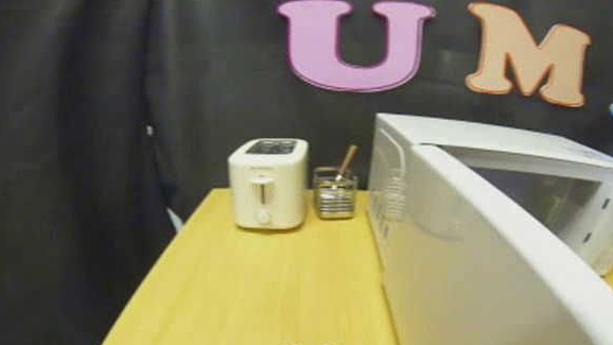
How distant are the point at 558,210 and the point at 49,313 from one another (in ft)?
2.979

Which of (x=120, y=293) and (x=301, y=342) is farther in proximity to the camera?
(x=120, y=293)

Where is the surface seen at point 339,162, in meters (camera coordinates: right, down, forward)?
(0.076, -0.026, 0.772)

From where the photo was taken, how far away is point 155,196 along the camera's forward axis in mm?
775

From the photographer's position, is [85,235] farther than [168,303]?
Yes

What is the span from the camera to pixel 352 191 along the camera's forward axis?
2.174 feet

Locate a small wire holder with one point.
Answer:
(334,196)

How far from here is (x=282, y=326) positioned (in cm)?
35.6

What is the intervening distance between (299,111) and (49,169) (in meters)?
0.527

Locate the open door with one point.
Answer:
[513,317]

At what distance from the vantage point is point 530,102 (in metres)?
0.666

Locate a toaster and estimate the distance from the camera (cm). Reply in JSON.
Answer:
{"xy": [268, 183], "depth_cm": 54.1}

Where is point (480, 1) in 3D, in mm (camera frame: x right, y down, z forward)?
(378, -456, 597)

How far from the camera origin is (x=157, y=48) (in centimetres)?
67.6

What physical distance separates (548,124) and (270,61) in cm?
68.3

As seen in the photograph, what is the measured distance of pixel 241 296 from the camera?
40.7cm

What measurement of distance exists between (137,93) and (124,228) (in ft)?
1.107

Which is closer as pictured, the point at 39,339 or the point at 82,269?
the point at 39,339

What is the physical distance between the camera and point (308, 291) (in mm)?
429

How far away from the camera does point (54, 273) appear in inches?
17.85
